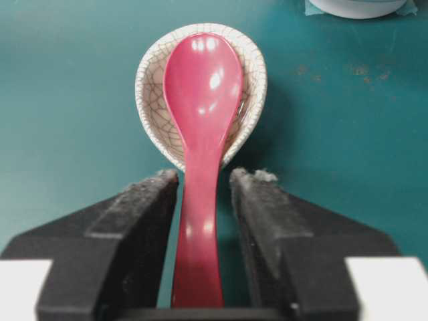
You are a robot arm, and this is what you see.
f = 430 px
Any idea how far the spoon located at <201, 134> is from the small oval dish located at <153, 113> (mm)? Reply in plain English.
I'd say 31 millimeters.
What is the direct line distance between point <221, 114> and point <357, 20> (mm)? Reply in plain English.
About 119 millimeters apart.
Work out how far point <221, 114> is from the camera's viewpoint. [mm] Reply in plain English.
I'd estimate 200 millimeters.
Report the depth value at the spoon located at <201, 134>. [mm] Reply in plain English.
Roughly 195 millimeters from the viewpoint.
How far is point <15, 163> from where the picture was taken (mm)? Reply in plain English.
Estimated at 221 millimeters.
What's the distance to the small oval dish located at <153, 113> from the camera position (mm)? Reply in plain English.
Estimated at 212 millimeters.
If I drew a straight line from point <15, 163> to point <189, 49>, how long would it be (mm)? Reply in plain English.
Around 106 millimeters, point to point.
